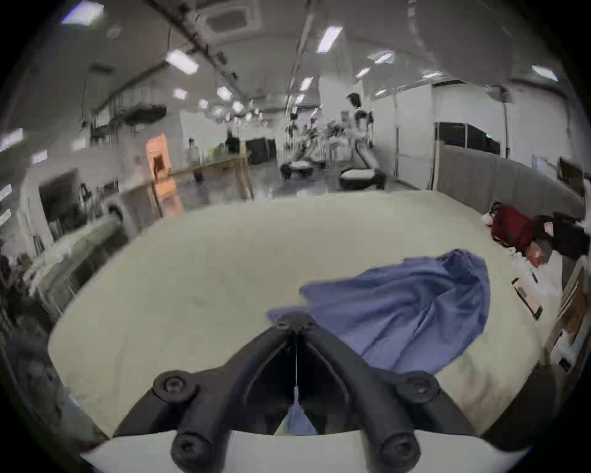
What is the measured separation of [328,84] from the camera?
4.227m

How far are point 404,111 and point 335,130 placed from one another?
5.119 ft

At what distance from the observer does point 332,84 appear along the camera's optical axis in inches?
165.27

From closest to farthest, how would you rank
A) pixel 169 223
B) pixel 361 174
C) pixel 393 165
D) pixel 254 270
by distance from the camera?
pixel 254 270
pixel 169 223
pixel 361 174
pixel 393 165

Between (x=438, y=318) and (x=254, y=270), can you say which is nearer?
(x=438, y=318)

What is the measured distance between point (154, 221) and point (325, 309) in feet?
9.820

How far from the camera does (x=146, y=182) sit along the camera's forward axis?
4.781ft

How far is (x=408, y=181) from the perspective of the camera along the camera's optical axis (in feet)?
8.821

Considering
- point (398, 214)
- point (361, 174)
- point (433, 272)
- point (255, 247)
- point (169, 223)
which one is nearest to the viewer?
point (433, 272)

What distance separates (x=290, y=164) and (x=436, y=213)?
331.7 cm

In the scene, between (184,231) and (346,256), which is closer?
(346,256)

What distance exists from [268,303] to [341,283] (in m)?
0.161

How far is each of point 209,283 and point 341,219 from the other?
0.518m

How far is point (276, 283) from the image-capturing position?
390mm

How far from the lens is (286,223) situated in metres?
0.676

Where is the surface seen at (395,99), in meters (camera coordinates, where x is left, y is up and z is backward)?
(-1.861, 2.571, -2.236)

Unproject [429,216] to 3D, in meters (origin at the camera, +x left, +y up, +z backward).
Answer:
(-0.591, 0.089, -0.623)

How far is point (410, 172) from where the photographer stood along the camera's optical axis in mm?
2555

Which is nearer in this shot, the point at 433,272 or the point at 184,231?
the point at 433,272

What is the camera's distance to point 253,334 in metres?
0.275

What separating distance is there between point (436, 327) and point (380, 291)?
0.461 feet

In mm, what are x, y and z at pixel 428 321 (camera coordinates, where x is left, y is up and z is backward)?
(-248, -157, -239)

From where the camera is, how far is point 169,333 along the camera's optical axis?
26.3 cm
